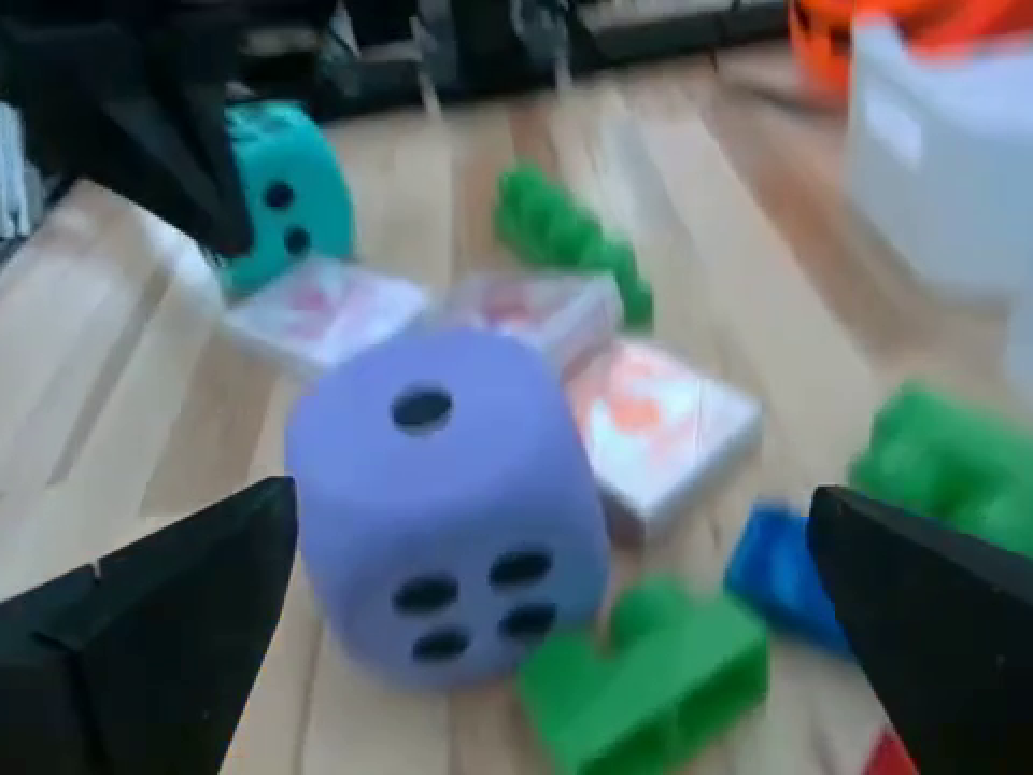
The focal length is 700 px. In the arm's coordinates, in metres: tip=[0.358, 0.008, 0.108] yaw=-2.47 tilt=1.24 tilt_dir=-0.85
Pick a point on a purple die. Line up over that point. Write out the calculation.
Purple die: pixel (455, 547)
Going straight down, the gripper lands at: (594, 755)
Error right in the picture ~ -0.028 m
Error up in the picture ~ 0.035 m
Picture right, in the arm's axes = (cos(yaw), sin(yaw)) = (cos(-2.47), sin(-2.47)) = (-0.783, -0.622)
Picture up, in the arm's axes = (-sin(yaw), cos(yaw)) = (0.622, -0.783)
Move = error right * picture right + error up * picture up = -0.028 * (-0.783, -0.622) + 0.035 * (0.622, -0.783) = (0.044, -0.010) m
Goal = tip + move = (0.358, 0.008) + (0.044, -0.010) = (0.402, -0.002) m
Distance to move = sqrt(0.044**2 + (-0.010)**2) = 0.045 m
Lined up already (within 0.02 m)? 0.045 >= 0.02, so no
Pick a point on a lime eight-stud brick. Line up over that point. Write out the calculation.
Lime eight-stud brick: pixel (549, 233)
Going straight down, the gripper lands at: (594, 755)
Error right in the picture ~ 0.005 m, ignoring height (the point only appears left of the landing spot because of the viewpoint)
Error up in the picture ~ 0.240 m
Picture right, in the arm's axes = (cos(yaw), sin(yaw)) = (cos(-2.47), sin(-2.47)) = (-0.783, -0.622)
Picture up, in the arm's axes = (-sin(yaw), cos(yaw)) = (0.622, -0.783)
Move = error right * picture right + error up * picture up = 0.005 * (-0.783, -0.622) + 0.240 * (0.622, -0.783) = (0.145, -0.191) m
Goal = tip + move = (0.358, 0.008) + (0.145, -0.191) = (0.503, -0.183) m
Distance to move = sqrt(0.145**2 + (-0.191)**2) = 0.240 m
Lined up already (within 0.02 m)? 0.240 >= 0.02, so no
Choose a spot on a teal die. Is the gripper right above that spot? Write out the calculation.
Teal die: pixel (298, 192)
Going straight down, the gripper lands at: (594, 755)
Error right in the picture ~ -0.124 m
Error up in the picture ~ 0.281 m
Picture right, in the arm's axes = (cos(yaw), sin(yaw)) = (cos(-2.47), sin(-2.47)) = (-0.783, -0.622)
Picture up, in the arm's axes = (-sin(yaw), cos(yaw)) = (0.622, -0.783)
Move = error right * picture right + error up * picture up = -0.124 * (-0.783, -0.622) + 0.281 * (0.622, -0.783) = (0.272, -0.143) m
Goal = tip + move = (0.358, 0.008) + (0.272, -0.143) = (0.630, -0.135) m
Distance to move = sqrt(0.272**2 + (-0.143)**2) = 0.307 m
Lined up (within 0.02 m)? 0.307 >= 0.02, so no
